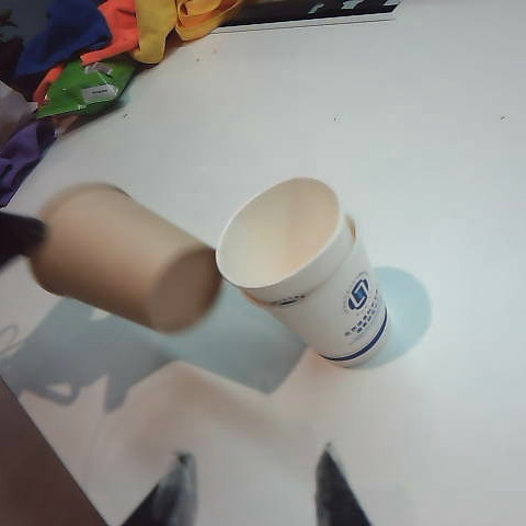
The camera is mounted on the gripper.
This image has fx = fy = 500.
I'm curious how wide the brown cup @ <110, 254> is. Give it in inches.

Probably around 2.4 inches.

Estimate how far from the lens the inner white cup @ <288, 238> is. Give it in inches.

It's about 11.5 inches away.

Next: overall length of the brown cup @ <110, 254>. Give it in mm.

Best guess, 99 millimetres.

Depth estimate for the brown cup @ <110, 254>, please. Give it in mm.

About 260 millimetres from the camera.

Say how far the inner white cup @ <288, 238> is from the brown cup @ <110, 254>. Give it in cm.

Approximately 9.8 centimetres.

